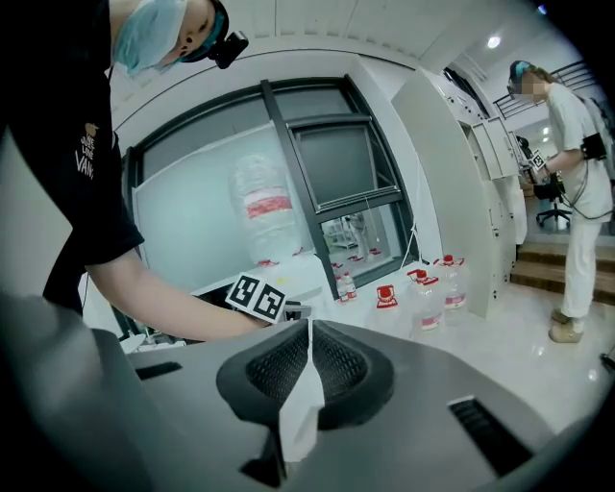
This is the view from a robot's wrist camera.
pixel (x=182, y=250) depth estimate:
1121mm
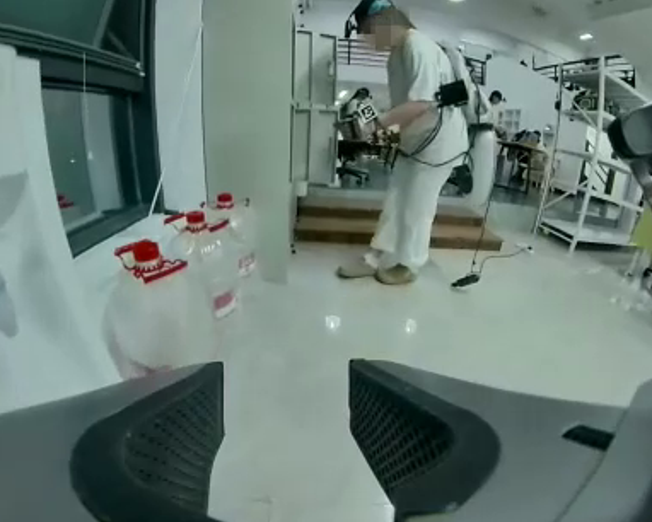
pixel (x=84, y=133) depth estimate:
944mm
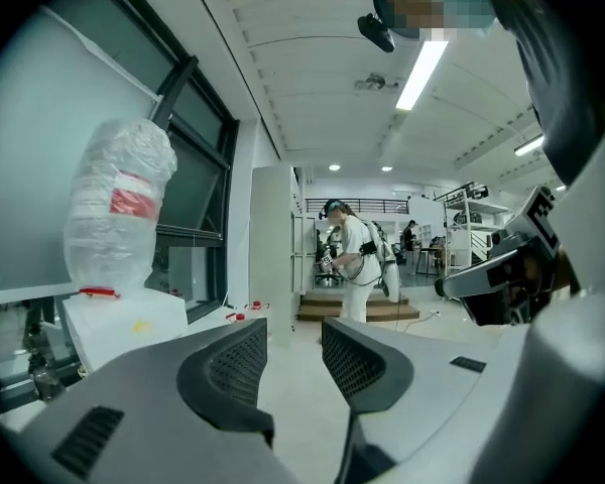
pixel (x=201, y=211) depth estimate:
1430mm
